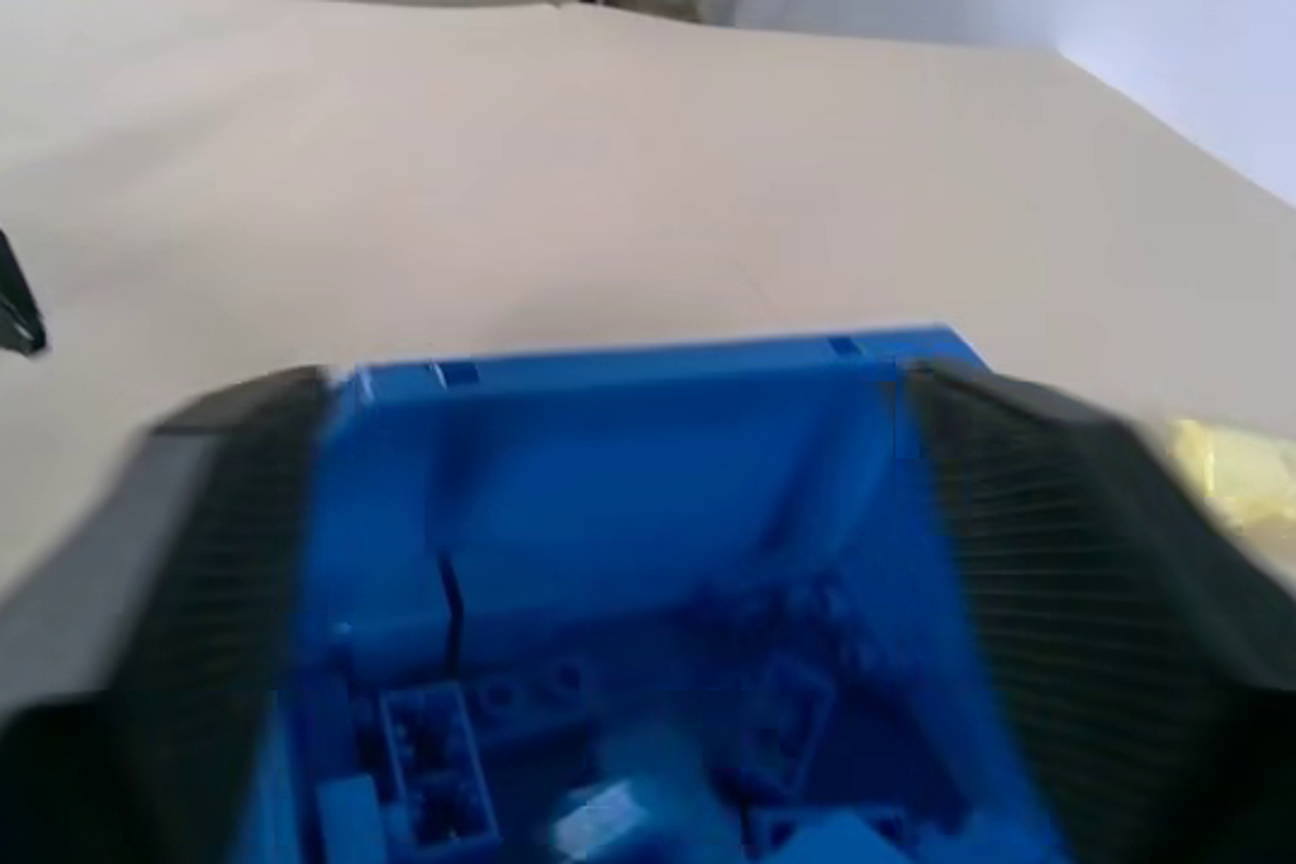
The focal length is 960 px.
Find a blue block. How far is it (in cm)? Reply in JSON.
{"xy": [348, 802], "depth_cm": 16.9}
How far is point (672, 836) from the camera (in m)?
0.192
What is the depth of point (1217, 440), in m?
0.346
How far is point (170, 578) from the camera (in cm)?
6.2
